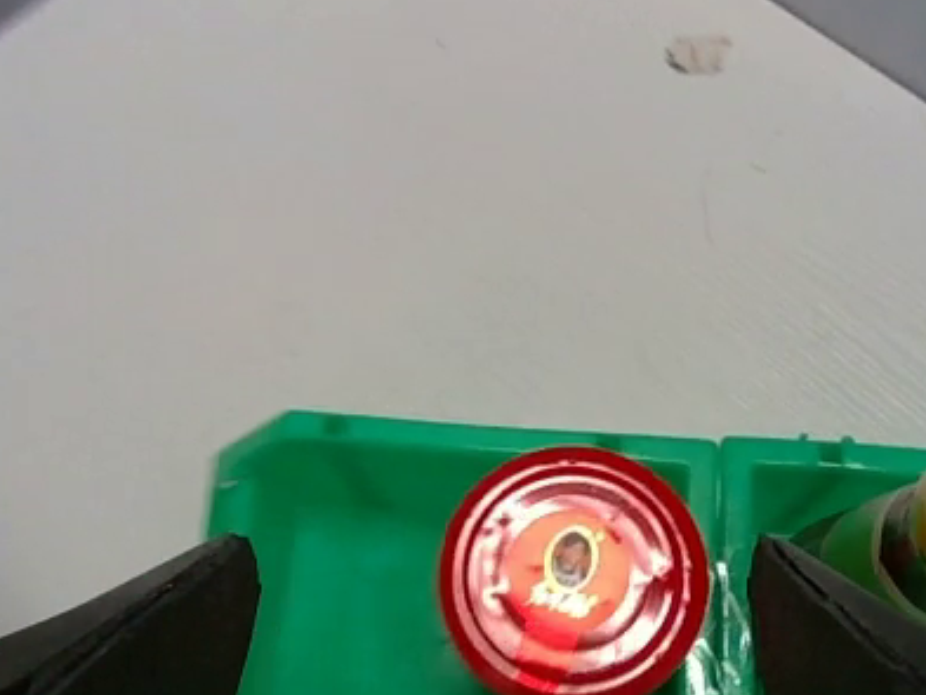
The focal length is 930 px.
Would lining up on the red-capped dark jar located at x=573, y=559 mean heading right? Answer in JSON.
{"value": true}
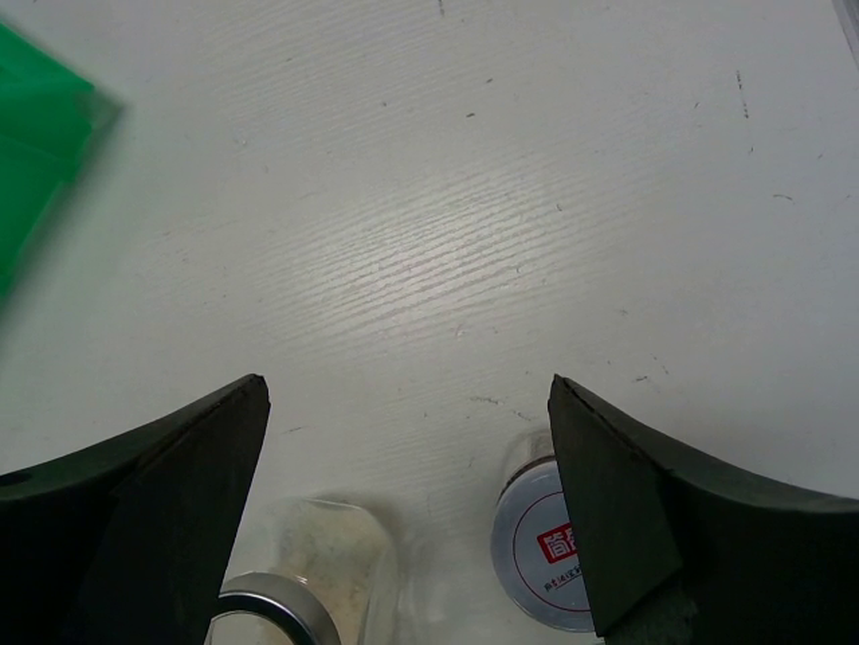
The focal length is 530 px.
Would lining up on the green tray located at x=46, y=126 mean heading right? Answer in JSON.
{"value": false}
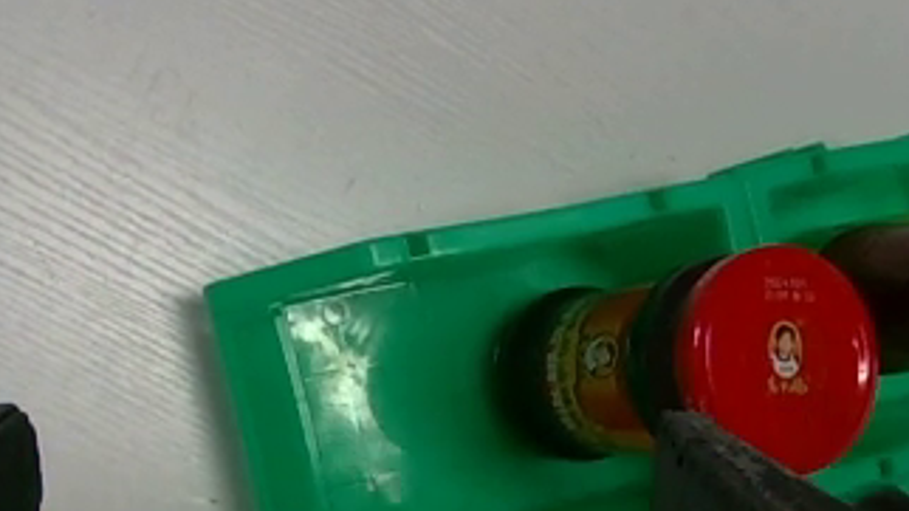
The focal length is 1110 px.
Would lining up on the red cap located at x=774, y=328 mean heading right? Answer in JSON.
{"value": true}
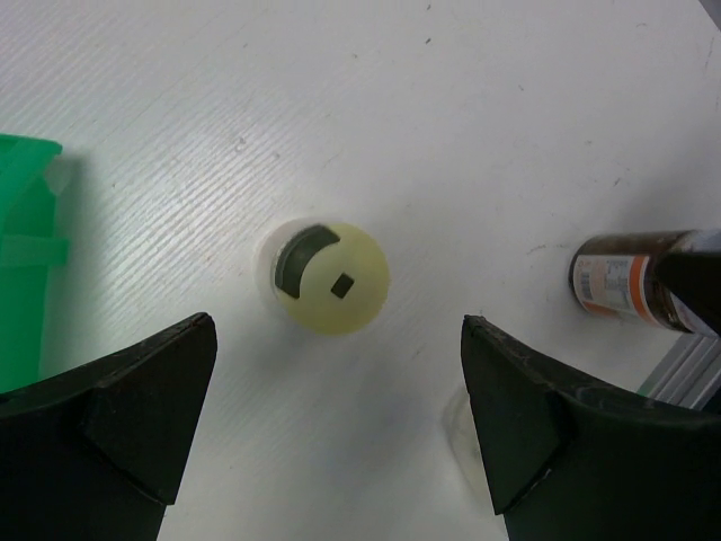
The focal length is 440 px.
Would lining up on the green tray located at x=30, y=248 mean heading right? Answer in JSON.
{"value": false}
